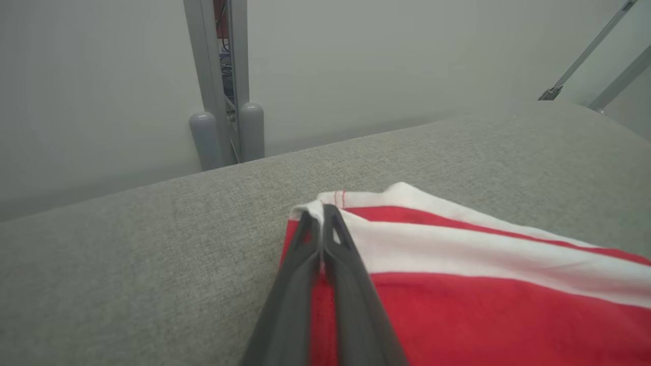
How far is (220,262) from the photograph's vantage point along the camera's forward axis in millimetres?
110

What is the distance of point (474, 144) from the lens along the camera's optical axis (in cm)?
22.0

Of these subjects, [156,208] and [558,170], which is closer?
[156,208]

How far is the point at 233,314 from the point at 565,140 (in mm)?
356

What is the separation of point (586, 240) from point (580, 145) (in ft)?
0.555

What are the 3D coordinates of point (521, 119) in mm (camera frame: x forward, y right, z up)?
(279, 226, 85)

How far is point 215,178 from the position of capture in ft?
0.486

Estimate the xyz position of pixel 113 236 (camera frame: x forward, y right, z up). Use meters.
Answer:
(0.111, -0.097, -0.020)

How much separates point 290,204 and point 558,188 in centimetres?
21.3

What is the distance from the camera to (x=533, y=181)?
0.193 m

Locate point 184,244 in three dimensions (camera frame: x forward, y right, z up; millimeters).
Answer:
(113, -64, -23)

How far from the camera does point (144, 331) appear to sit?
0.287 ft

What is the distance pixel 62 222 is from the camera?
11.3 centimetres

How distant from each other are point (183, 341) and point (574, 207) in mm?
259

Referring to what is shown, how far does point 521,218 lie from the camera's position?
6.30 inches

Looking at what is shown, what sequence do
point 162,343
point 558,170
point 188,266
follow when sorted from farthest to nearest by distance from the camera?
point 558,170 > point 188,266 > point 162,343

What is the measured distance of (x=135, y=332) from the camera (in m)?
0.087

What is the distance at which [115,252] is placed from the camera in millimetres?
106

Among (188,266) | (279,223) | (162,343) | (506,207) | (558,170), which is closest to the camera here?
(162,343)

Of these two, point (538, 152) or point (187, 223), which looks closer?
point (187, 223)

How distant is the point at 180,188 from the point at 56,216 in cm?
5.7

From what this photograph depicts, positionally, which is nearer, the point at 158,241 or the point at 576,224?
the point at 158,241
